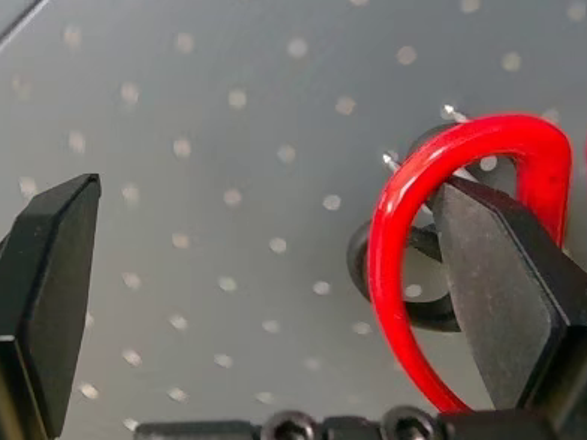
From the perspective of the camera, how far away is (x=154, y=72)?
18.3 centimetres

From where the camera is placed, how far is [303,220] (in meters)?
0.21

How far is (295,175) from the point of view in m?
0.20

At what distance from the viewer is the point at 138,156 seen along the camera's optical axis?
0.19 meters

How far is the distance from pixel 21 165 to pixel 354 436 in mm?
166

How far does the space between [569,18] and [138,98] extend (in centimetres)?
14.0

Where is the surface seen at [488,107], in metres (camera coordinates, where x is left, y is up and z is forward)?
(-0.064, 0.038, 0.197)

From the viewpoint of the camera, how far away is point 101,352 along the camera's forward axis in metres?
0.22

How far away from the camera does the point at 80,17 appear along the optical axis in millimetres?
174

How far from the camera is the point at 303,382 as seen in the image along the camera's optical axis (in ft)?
0.78

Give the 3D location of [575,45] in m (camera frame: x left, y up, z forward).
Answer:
(-0.090, 0.056, 0.192)

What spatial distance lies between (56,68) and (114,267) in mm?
72

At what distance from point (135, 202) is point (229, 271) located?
0.04 m

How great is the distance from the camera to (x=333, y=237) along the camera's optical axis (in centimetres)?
21.1

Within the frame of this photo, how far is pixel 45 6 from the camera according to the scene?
172 millimetres

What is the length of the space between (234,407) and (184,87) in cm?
12.9

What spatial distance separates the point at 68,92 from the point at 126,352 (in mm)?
101

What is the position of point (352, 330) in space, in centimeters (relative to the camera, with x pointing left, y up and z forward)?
(-2.2, -4.1, 22.8)
